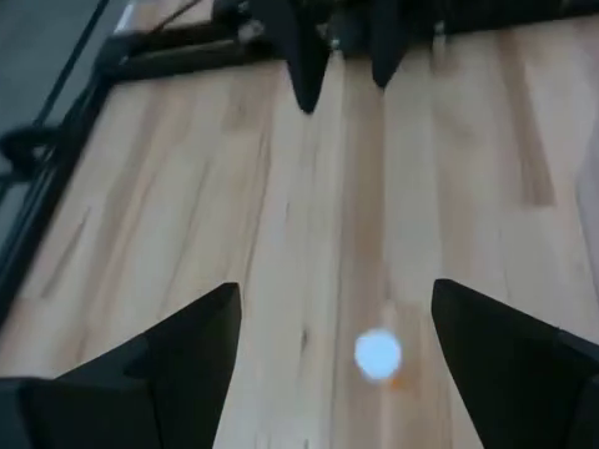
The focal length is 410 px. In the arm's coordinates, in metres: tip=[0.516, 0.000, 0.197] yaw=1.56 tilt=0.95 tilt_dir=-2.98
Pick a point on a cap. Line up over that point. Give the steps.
Cap: pixel (379, 353)
Going straight down, the gripper lands at: (383, 413)
Offset right in the image ~ 0.005 m
Offset up in the image ~ 0.022 m
Image right, in the arm's axes = (cos(yaw), sin(yaw)) = (cos(1.56), sin(1.56)) = (0.011, 1.000)
Image up, in the arm's axes = (-sin(yaw), cos(yaw)) = (-1.000, 0.011)
Move = offset right * image right + offset up * image up = 0.005 * (0.011, 1.000) + 0.022 * (-1.000, 0.011) = (-0.022, 0.005) m
Goal = tip + move = (0.516, 0.000) + (-0.022, 0.005) = (0.494, 0.005) m
Distance to move = sqrt((-0.022)**2 + 0.005**2) = 0.023 m
Already lined up (within 0.02 m)? 0.023 >= 0.02, so no
